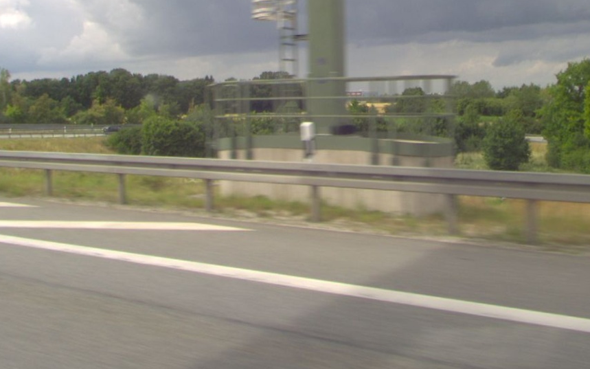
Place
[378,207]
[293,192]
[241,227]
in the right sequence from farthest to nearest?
[293,192]
[378,207]
[241,227]

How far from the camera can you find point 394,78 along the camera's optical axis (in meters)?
10.5

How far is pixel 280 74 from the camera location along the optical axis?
12150 millimetres

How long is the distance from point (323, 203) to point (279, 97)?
2686mm

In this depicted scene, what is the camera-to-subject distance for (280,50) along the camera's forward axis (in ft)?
39.6

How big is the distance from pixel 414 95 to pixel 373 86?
1388mm

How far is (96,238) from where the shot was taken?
8.32 meters

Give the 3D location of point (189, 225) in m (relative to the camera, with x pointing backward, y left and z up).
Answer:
(-9.19, 1.40, -0.52)

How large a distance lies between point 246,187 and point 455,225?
13.9 ft

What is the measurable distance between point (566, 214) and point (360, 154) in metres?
3.42

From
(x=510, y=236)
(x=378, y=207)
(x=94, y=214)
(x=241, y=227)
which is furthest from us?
(x=378, y=207)

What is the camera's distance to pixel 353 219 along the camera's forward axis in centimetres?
1022

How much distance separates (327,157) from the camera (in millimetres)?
11366

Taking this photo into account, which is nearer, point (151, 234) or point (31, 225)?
point (151, 234)

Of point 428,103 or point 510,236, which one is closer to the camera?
point 510,236

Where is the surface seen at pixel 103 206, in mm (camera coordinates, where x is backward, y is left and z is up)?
(-11021, 3084, -322)

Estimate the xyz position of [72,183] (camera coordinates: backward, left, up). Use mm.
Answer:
(-15812, 5140, 42)

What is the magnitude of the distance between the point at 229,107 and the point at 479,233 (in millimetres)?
5290

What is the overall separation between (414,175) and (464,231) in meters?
1.25

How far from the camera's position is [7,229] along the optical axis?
907 cm

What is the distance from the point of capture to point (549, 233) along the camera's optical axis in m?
9.60

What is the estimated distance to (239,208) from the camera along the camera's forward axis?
1145cm

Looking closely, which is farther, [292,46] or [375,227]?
[292,46]
